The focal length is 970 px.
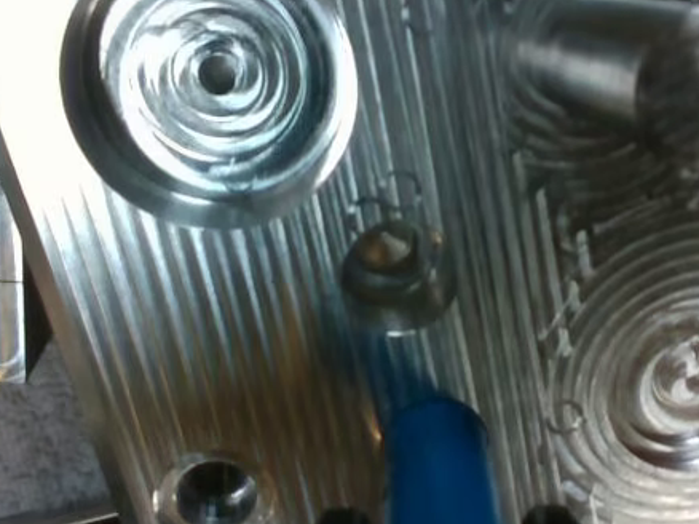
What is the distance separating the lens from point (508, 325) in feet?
0.508

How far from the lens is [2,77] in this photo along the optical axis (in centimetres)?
13.7

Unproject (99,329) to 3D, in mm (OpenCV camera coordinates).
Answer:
(-38, 10, 150)

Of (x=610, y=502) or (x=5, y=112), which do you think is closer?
(x=5, y=112)

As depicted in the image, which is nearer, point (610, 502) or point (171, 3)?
point (171, 3)

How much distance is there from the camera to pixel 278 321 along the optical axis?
0.152 m

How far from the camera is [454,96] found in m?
0.143

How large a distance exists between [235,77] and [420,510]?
0.068m

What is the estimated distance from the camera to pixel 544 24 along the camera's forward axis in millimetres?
139

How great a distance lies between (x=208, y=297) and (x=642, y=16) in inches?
2.96

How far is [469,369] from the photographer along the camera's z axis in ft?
0.514

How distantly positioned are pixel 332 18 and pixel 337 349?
50mm

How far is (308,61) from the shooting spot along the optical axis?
14.2 centimetres

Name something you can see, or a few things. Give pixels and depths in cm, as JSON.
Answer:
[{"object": "small socket", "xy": [393, 264], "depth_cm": 15.0}]

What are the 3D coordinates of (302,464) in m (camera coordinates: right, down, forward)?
(-0.008, 0.033, 0.159)

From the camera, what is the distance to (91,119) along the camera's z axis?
0.466 ft

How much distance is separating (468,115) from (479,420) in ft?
0.163
